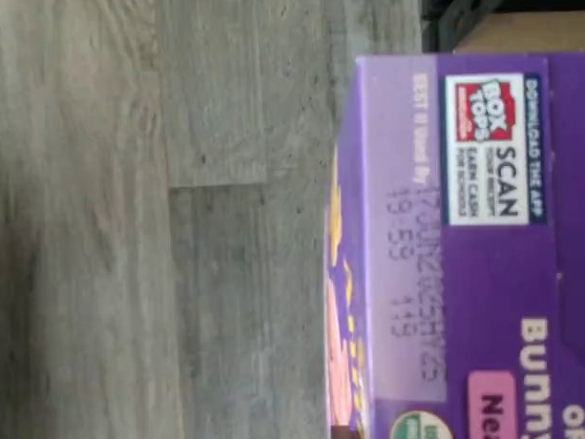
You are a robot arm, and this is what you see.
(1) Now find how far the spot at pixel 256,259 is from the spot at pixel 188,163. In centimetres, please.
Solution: around 10.0 centimetres
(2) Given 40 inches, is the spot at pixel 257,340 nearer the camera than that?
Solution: yes
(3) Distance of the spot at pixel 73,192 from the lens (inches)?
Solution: around 19.4 inches
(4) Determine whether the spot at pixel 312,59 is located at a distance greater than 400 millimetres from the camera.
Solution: yes
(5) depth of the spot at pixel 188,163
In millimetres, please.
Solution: around 495 millimetres
